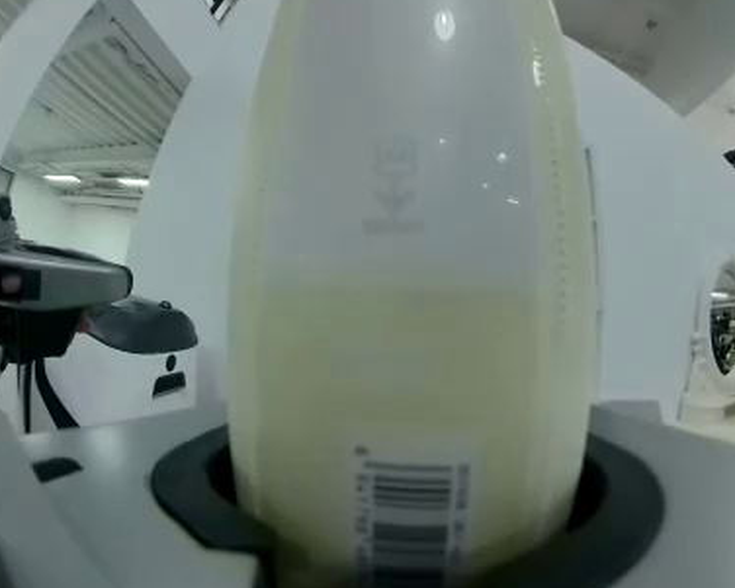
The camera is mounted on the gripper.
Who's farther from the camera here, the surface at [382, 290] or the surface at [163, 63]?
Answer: surface at [163, 63]
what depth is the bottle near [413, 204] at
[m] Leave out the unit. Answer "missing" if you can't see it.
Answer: 0.059
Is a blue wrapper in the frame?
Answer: No
